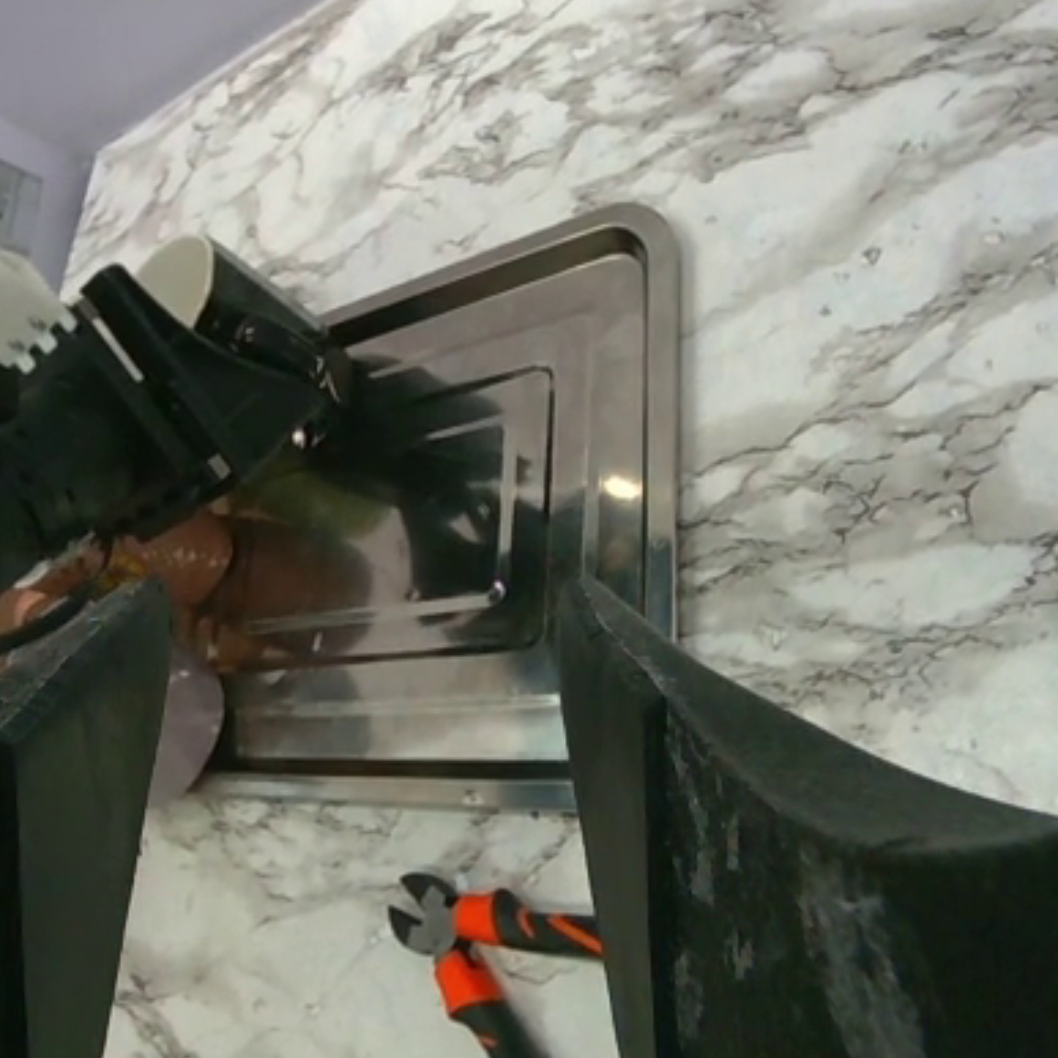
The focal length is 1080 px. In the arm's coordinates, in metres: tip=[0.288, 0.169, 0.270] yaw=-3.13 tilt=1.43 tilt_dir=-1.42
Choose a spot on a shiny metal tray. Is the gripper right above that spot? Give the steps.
Shiny metal tray: at (509, 471)
Spot straight below the gripper: (962, 838)
Error right in the image ≈ -0.149 m
Error up in the image ≈ 0.176 m
Image right, in the arm's axes = (cos(yaw), sin(yaw)) = (cos(-3.13), sin(-3.13)) = (-1.000, -0.012)
Image up, in the arm's axes = (-sin(yaw), cos(yaw)) = (0.012, -1.000)
Move = error right × image right + error up × image up = -0.149 × (-1.000, -0.012) + 0.176 × (0.012, -1.000) = (0.151, -0.174) m
New position = tip + move = (0.288, 0.169) + (0.151, -0.174) = (0.439, -0.005) m
Distance to move = √(0.151² + (-0.174)²) = 0.230 m
Lined up (within 0.02 m)? 0.230 ≥ 0.02, so no
